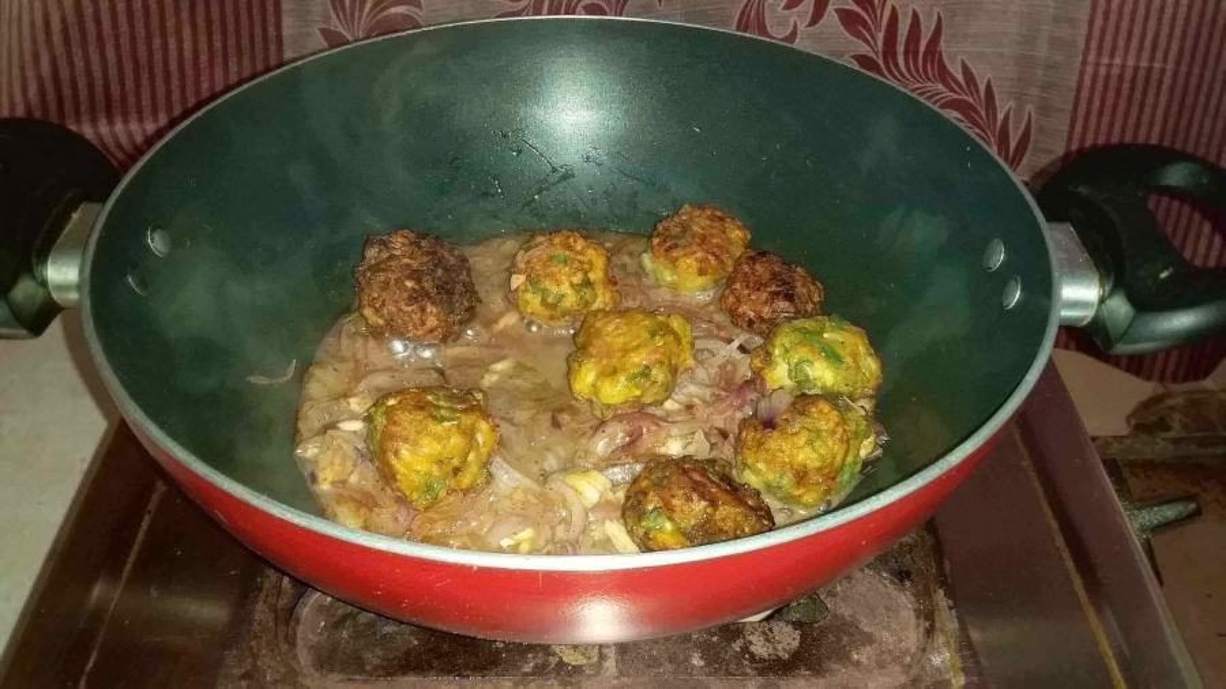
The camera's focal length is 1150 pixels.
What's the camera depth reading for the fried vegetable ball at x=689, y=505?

14.5 inches

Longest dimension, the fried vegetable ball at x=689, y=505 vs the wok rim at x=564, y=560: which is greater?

The wok rim

